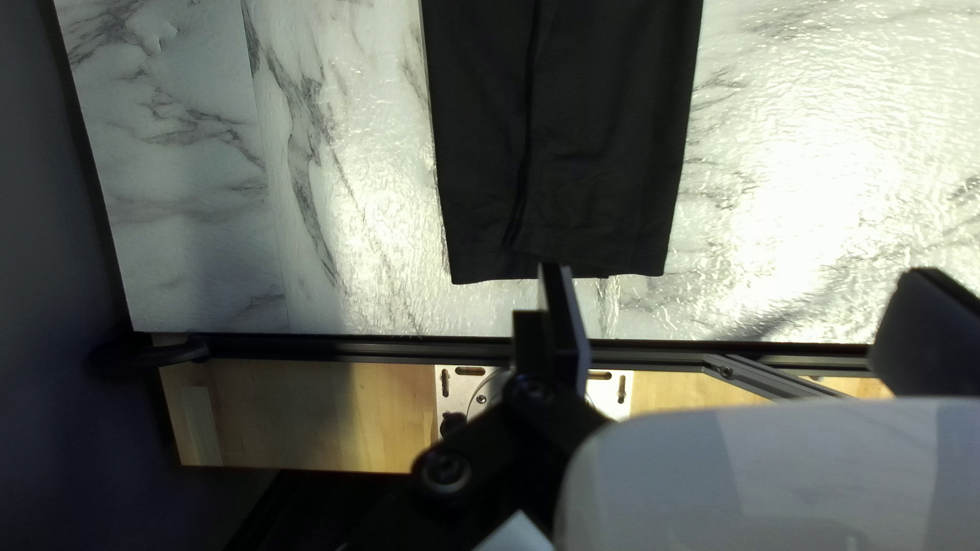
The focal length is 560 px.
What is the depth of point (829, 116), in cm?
43.3
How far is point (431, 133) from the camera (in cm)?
46.3
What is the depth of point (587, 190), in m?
0.460
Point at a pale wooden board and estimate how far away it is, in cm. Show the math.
Location: (324, 416)
Edge pixels: (169, 411), (433, 419)
Apparent size = sqrt((433 - 169)^2 + (419 - 411)^2) = 264 px
Physical size ≈ 28.0 cm
Distance from the camera = focal length * physical size / apparent size = 560 * 28.0 / 264 = 59.4 cm
